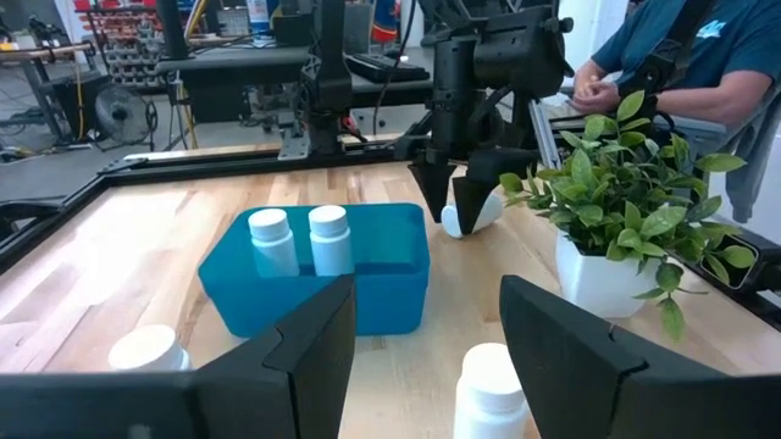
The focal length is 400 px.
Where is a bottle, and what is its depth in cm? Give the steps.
Position in the image: (332, 250)
Endpoints: (312, 242), (349, 238)
Span in the image = sqrt((349 - 312)**2 + (242 - 238)**2) = 37 px
Actual span ~ 3.6 cm
Distance = focal length * actual span / span in the image = 400 * 3.6 / 37 = 38.9 cm
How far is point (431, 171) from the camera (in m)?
0.453
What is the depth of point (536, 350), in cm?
8.4
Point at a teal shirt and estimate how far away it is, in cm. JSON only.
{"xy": [738, 35], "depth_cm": 99.0}
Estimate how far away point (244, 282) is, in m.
0.303
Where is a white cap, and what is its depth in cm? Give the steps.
Position in the image: (330, 215)
Endpoints: (309, 220), (345, 220)
Span in the image = 345 - 309 = 36 px
Actual span ~ 3.4 cm
Distance = focal length * actual span / span in the image = 400 * 3.4 / 36 = 37.8 cm
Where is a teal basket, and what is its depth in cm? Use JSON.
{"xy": [253, 299], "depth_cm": 31.2}
